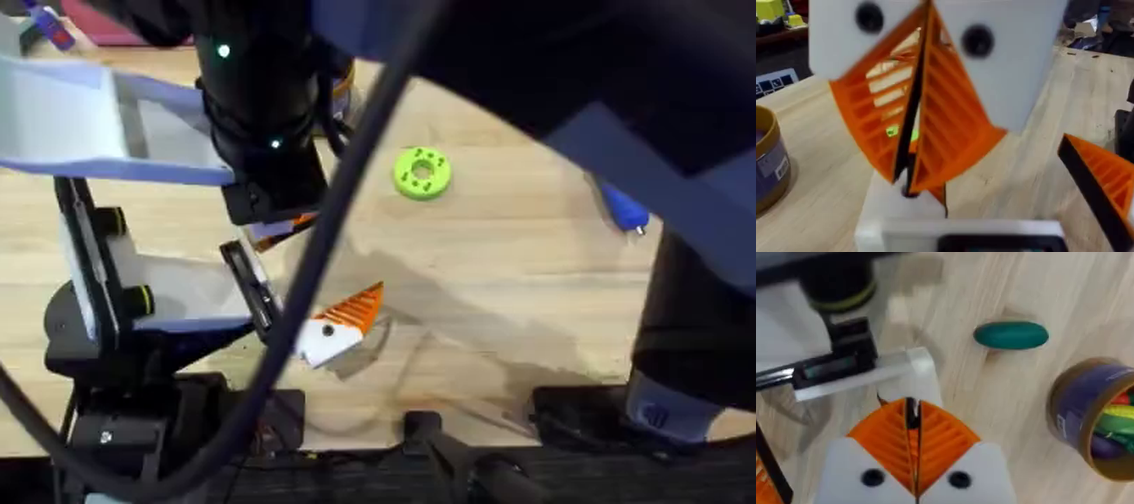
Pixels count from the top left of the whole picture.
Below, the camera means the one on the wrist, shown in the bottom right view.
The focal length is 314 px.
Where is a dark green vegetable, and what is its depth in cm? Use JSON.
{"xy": [1009, 334], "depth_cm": 36.9}
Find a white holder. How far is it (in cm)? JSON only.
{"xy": [906, 369], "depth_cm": 19.3}
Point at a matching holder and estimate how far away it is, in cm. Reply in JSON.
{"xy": [1077, 411], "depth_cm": 37.8}
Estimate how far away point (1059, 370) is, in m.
0.43
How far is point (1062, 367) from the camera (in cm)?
42.9
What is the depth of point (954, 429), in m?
0.18
